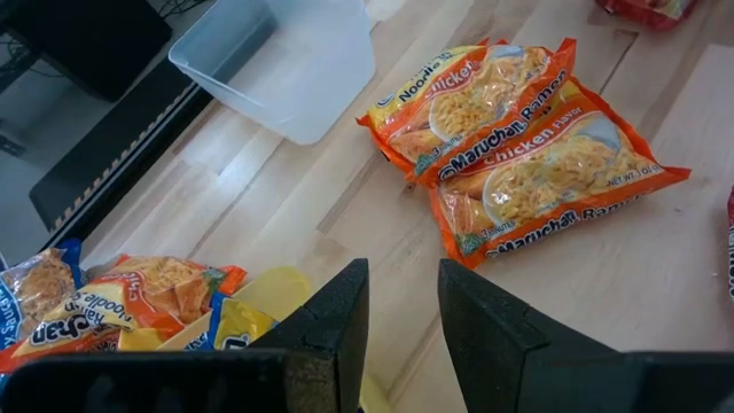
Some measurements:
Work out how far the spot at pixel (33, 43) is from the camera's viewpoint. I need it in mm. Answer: 1967 millimeters
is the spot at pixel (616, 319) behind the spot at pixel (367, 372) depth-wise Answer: no
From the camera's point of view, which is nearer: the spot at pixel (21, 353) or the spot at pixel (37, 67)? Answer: the spot at pixel (21, 353)
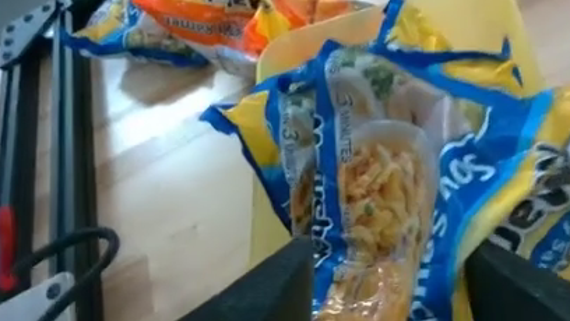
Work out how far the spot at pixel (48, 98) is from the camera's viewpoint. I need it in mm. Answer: 427 millimeters
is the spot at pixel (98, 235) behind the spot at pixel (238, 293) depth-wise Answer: yes
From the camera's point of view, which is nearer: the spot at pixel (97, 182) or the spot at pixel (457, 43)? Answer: the spot at pixel (457, 43)
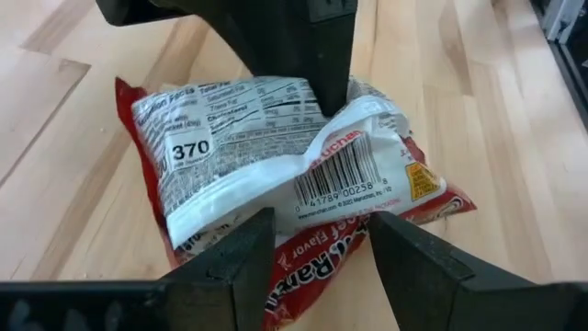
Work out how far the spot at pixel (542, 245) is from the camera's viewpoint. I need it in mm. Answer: 176 millimeters
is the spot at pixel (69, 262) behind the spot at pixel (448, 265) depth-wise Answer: yes
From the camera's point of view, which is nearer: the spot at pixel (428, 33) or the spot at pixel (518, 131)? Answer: the spot at pixel (518, 131)
